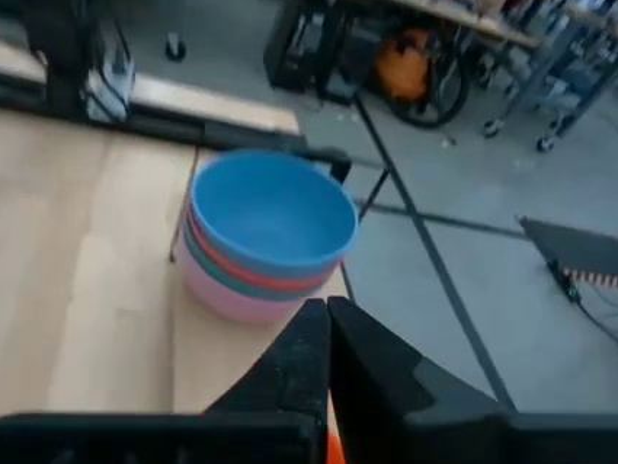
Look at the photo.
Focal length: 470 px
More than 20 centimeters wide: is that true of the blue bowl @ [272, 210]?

Nope

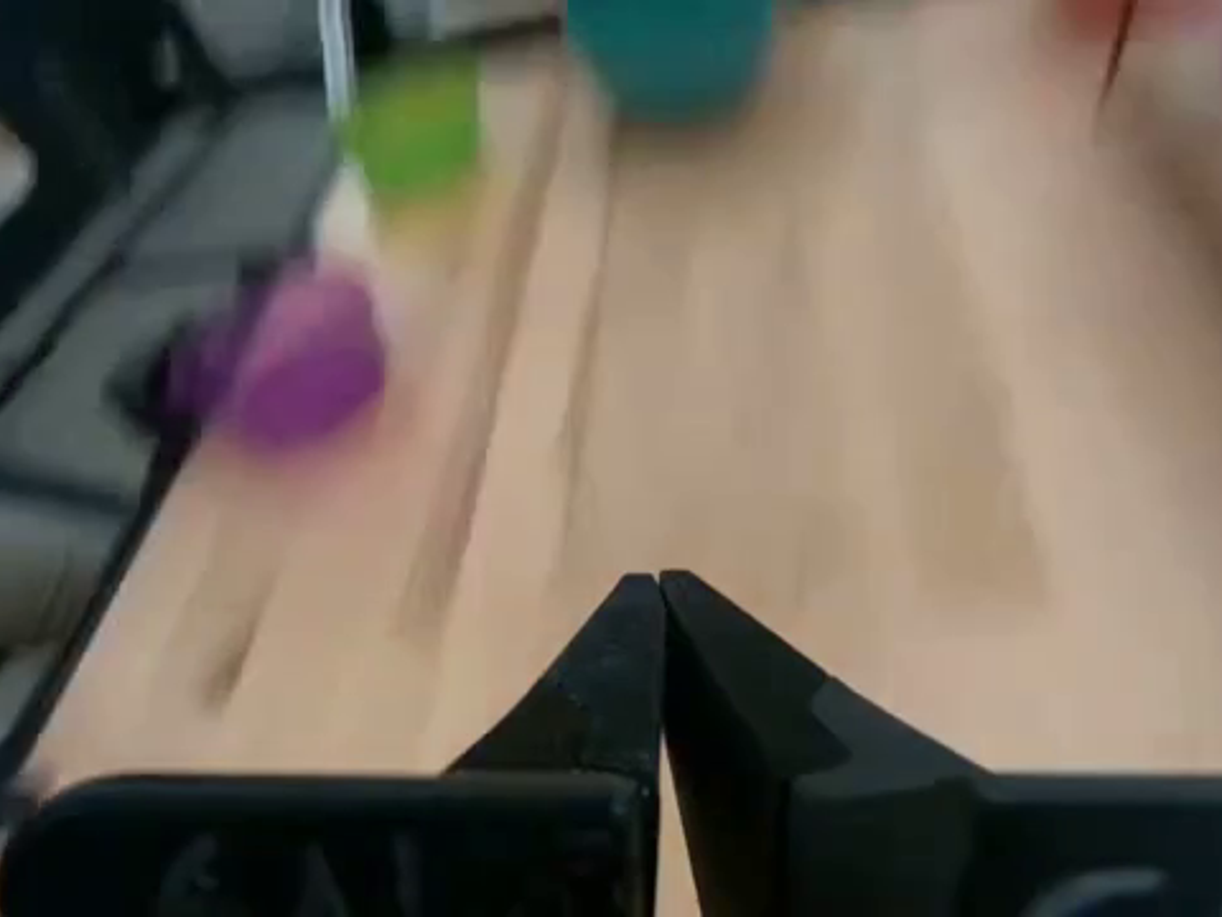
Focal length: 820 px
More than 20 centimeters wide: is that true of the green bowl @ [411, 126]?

Nope

